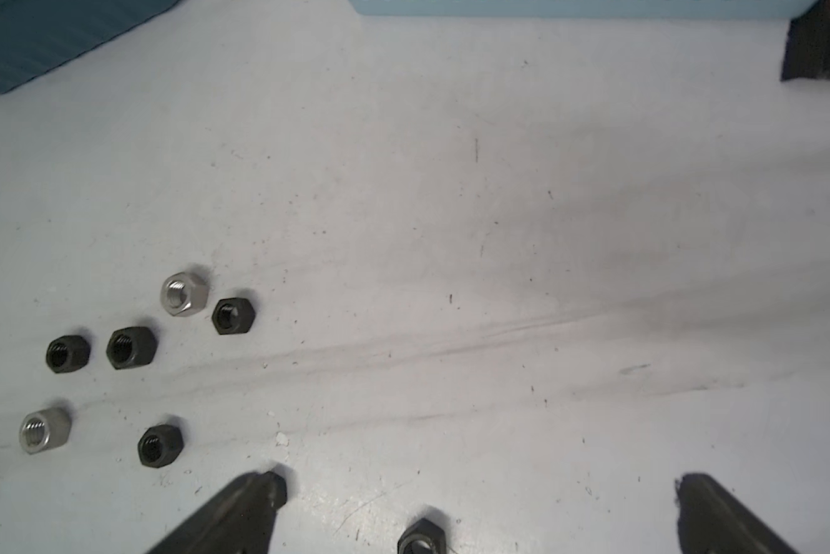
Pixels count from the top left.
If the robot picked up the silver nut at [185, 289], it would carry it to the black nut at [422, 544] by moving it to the right in the frame.
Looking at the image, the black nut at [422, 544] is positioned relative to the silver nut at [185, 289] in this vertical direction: down.
